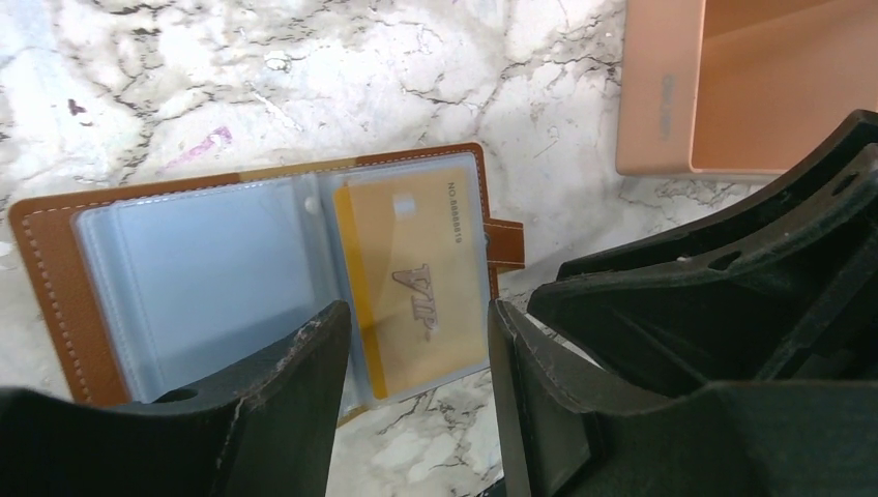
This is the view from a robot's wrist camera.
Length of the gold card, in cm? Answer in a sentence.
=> It measures roughly 8.7 centimetres.
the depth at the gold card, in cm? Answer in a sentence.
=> I'd say 17.2 centimetres.
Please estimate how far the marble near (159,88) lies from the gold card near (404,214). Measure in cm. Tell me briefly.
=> Estimated: 8.9 centimetres.
